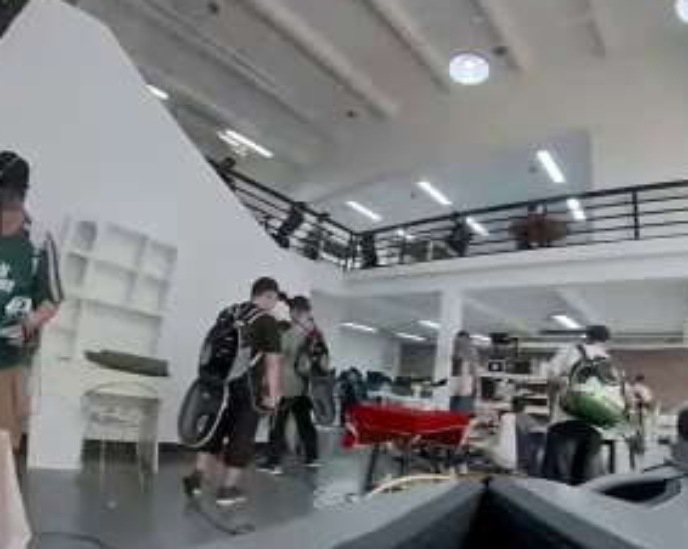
Give the depth of pixel (380, 95) relative to the camera. (in cm)
=> Depth: 657 centimeters.
Does the gap between the lens and pixel (241, 479) exceed 700 centimeters? (Y/N)
=> N
Tell me the distance from the viewpoint to pixel (640, 149). (in cm)
=> Estimated at 374 centimeters.
I'm wondering how far pixel (380, 95) is from pixel (630, 353). (in cm)
=> Roughly 670 centimeters in a straight line.
Work out how far pixel (392, 144) is from the camera's viewpoint. (in cm)
=> Approximately 683 centimeters.
what is distance of pixel (334, 61) to the camera
(in cm)
=> Somewhere near 589 centimeters.
Find the depth of pixel (431, 297). (in cm)
=> I'd say 571 centimeters.
I'd like the distance from the camera to pixel (630, 353). (in cm)
=> Depth: 512 centimeters.
